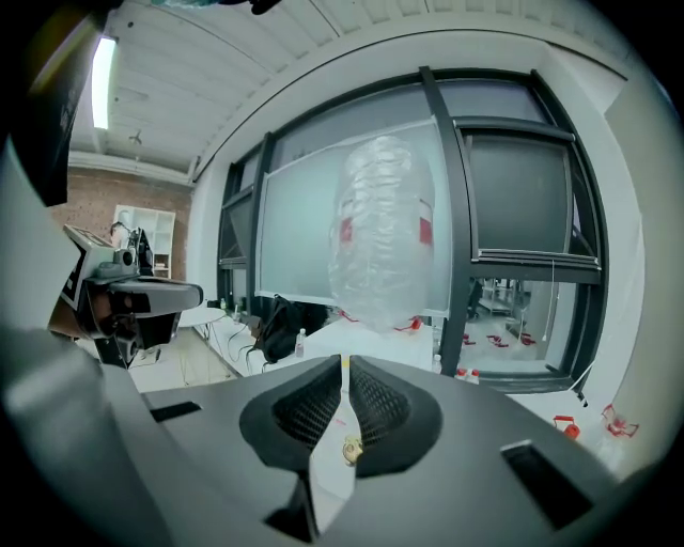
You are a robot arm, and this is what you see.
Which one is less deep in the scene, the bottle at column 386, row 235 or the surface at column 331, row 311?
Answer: The bottle at column 386, row 235.
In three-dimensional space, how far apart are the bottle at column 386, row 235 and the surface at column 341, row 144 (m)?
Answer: Around 1.300 metres.
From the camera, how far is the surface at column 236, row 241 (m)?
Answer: Around 1.884 metres.
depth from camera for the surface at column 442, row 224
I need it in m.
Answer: Around 0.811 metres.
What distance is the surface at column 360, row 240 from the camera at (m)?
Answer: Around 0.347 metres.
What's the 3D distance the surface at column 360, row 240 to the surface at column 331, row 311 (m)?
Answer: Around 0.994 metres.
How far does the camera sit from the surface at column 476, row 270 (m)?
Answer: Around 0.683 metres.
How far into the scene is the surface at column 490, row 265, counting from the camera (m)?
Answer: Around 0.649 metres.
